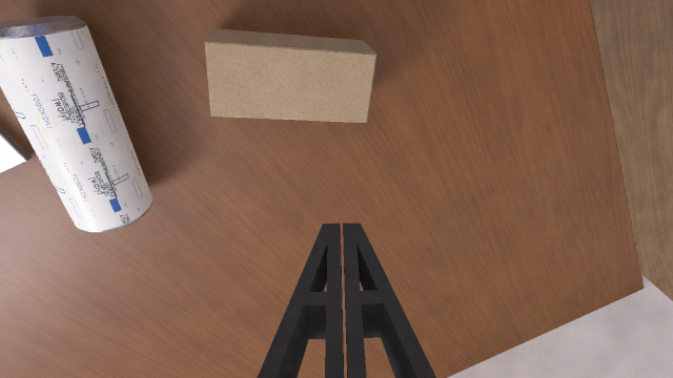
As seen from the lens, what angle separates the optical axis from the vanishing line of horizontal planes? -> 57°.
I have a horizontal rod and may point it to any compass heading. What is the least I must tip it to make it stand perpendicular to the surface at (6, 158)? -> 90°.
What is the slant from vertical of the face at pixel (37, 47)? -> 63°.
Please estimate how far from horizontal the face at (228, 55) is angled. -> 0°.
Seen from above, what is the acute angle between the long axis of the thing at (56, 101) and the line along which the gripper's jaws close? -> 89°.
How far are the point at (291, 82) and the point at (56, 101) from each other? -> 5 inches.
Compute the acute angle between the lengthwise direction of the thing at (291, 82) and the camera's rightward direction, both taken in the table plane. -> 5°.
